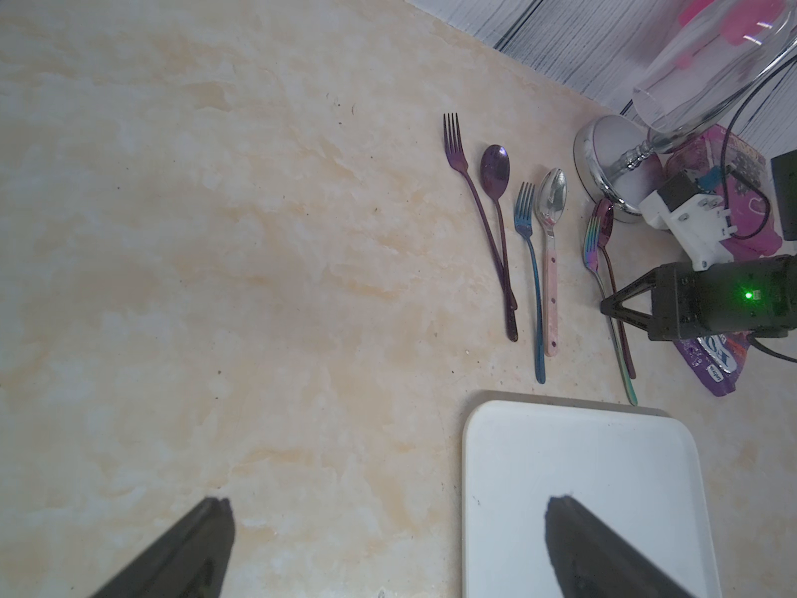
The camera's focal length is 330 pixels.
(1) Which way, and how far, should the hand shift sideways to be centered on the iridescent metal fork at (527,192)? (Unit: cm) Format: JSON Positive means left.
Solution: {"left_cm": -17.8}
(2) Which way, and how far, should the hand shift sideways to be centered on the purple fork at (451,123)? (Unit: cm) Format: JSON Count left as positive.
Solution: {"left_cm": -8.7}
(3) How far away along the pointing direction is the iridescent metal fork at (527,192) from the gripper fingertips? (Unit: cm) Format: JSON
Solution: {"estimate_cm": 33.6}
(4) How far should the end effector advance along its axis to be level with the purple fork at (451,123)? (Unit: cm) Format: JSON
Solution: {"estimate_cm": 35.3}
